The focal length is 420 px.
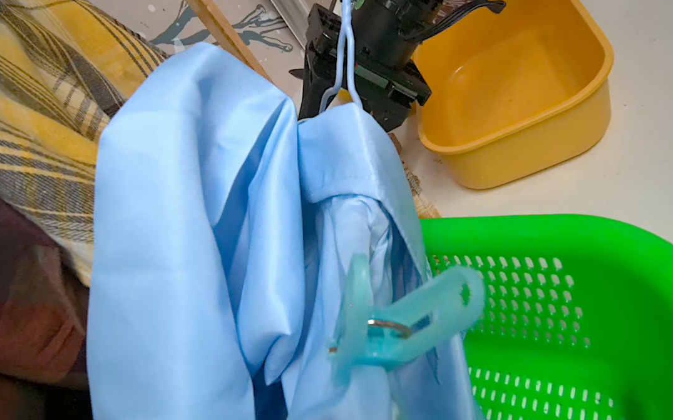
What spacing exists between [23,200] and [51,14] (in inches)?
10.86

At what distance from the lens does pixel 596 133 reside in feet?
1.09

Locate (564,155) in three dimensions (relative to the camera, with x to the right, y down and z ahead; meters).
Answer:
(0.191, -0.042, 0.344)

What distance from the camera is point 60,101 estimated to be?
33.8 cm

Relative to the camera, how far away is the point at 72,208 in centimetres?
21.8

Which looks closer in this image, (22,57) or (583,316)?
(583,316)

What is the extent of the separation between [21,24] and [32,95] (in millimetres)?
105

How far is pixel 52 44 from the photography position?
360 mm

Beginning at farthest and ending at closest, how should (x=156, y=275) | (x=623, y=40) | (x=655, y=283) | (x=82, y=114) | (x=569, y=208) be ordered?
(x=623, y=40)
(x=82, y=114)
(x=569, y=208)
(x=655, y=283)
(x=156, y=275)

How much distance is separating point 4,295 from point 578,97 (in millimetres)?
369

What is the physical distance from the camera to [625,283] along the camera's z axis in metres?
0.19

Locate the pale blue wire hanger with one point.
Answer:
(345, 2)

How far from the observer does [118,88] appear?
16.24 inches

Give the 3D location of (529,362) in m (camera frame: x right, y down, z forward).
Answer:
(0.122, 0.090, 0.262)

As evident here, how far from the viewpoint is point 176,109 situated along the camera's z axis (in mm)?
113

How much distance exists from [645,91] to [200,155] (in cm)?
39.1

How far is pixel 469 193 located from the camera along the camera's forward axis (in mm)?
396

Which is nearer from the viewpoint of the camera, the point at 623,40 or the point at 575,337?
the point at 575,337
